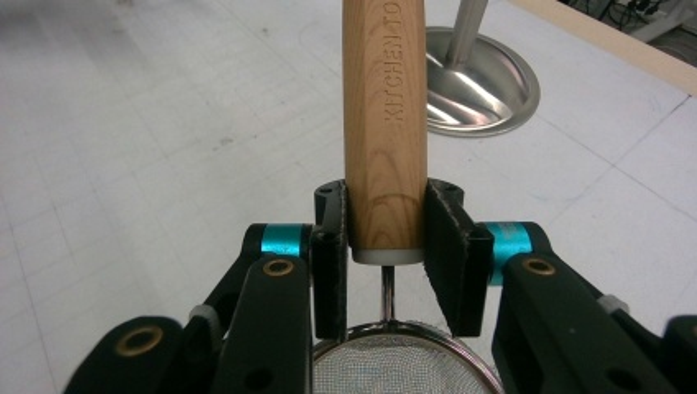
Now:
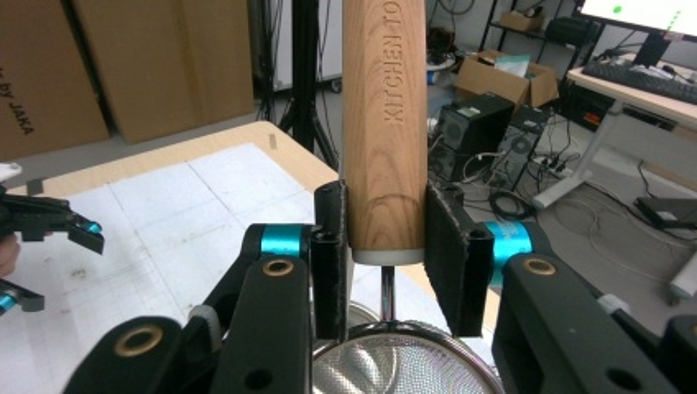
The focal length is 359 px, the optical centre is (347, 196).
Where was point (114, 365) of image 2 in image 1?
on the gripper
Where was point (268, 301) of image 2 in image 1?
on the gripper
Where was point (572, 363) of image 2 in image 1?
on the gripper
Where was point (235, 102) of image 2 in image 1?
out of view
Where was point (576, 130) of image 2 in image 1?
out of view
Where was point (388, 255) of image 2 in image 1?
moved
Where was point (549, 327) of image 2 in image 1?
on the gripper
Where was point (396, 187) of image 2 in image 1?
moved
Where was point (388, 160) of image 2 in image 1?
moved
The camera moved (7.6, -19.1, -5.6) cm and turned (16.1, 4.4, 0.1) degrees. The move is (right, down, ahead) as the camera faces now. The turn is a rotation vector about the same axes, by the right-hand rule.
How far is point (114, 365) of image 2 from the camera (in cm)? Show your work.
In image 1: it moves with the camera, so can't triangulate
Depth ≈ 4.7 cm
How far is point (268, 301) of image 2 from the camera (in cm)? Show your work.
In image 1: it moves with the camera, so can't triangulate
Depth ≈ 5.9 cm
